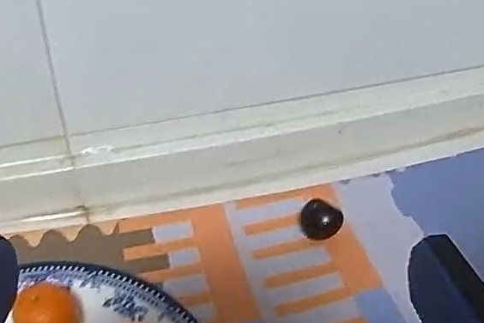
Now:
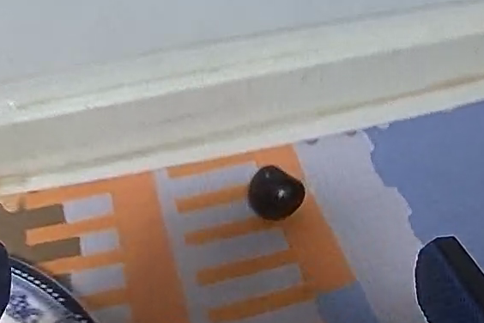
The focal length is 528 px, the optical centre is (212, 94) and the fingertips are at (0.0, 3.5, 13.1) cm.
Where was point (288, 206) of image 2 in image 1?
[330, 229]
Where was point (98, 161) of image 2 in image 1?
[175, 195]
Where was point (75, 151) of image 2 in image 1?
[157, 187]
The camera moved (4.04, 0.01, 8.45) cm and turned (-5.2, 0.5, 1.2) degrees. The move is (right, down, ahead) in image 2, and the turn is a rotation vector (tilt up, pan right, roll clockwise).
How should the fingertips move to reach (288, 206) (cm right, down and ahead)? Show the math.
Match in image 1: (330, 229)
Lens distortion: too large to triangulate
Depth ≈ 27.3 cm
Right of the camera = (x - centre x) × depth / focal length = (288 - 212) × 27.3 / 528 = 3.9 cm
Down from the camera = (y - centre y) × depth / focal length = (206 - 94) × 27.3 / 528 = 5.8 cm
From the fingertips = (right, down, depth) - fingertips = (3.9, 5.8, 27.3) - (0.0, 3.5, 13.1) = (3.9, 2.3, 14.2) cm
Would the fingertips close on that exact spot? no
